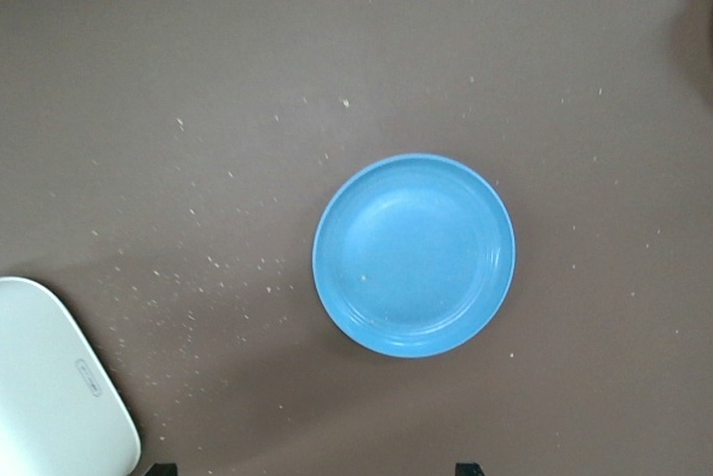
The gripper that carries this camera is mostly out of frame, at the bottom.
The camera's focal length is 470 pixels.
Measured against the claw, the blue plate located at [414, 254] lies right.
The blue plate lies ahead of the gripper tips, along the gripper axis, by 0.313 m.
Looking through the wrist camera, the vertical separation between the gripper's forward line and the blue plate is 0.076 m up.
